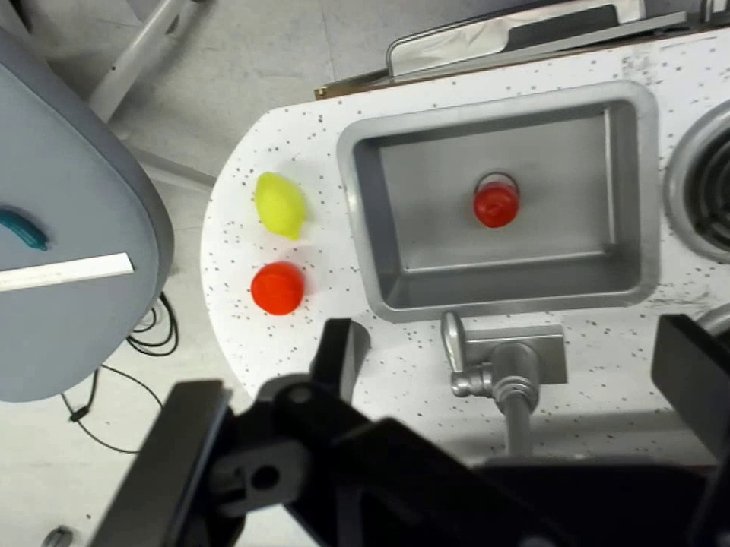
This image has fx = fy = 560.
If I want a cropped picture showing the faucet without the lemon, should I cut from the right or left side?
Left
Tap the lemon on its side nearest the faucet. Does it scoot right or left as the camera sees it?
Left
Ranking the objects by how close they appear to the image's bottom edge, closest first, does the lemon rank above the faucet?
No
